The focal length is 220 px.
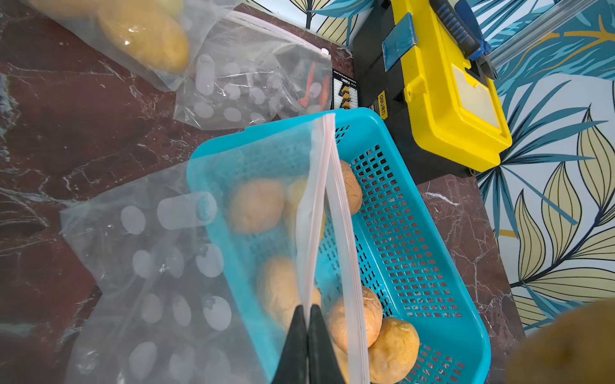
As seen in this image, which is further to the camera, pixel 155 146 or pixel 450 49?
pixel 450 49

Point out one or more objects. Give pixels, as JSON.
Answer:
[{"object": "clear plastic zipper bag", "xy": [159, 266]}]

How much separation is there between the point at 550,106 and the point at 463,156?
45.4cm

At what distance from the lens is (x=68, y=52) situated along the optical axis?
0.250 meters

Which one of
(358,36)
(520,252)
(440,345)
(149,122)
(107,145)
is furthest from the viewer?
(520,252)

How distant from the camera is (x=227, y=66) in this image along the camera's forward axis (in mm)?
337

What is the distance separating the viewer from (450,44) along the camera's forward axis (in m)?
0.318

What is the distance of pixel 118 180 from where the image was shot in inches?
9.33

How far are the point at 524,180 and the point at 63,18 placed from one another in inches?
35.75

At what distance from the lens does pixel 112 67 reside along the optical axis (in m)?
0.268

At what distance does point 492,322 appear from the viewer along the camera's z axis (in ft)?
1.514

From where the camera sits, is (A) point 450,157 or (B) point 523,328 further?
(B) point 523,328

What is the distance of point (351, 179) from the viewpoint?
0.316m

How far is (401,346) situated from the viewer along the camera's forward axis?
262 mm

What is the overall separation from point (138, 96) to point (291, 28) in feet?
1.029

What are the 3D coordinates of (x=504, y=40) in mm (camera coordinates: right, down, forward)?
(538, -383, 583)

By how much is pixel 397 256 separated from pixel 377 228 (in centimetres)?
4.8

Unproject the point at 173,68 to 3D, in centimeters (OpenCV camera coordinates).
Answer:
(-16.5, -14.1, 26.6)
